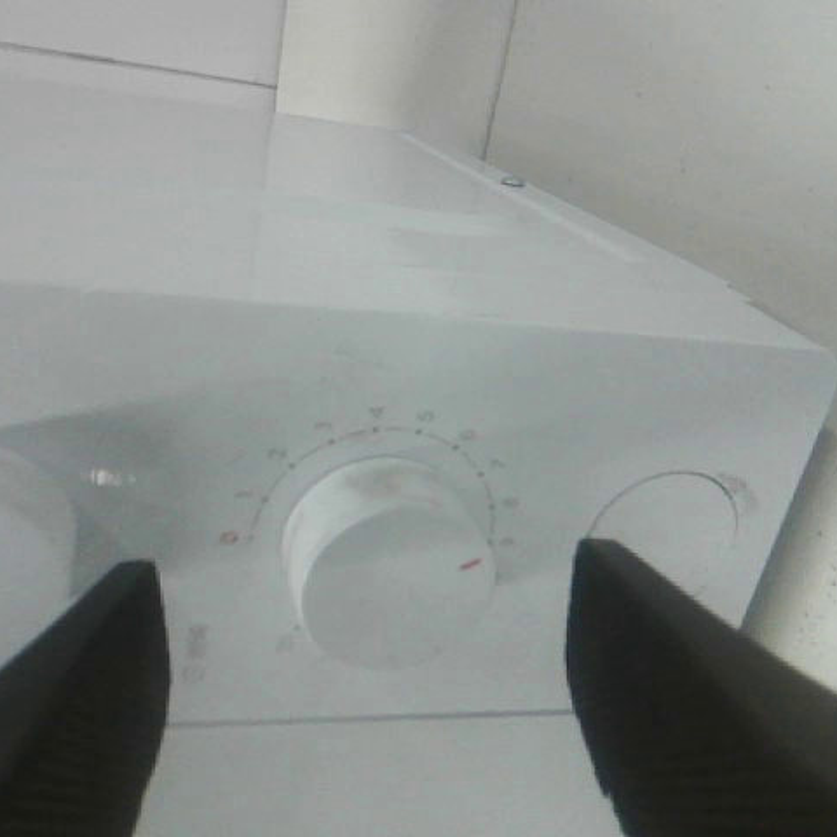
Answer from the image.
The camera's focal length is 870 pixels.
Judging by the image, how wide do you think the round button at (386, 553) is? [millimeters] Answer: 34 mm
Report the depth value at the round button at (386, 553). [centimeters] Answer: 15.0 cm
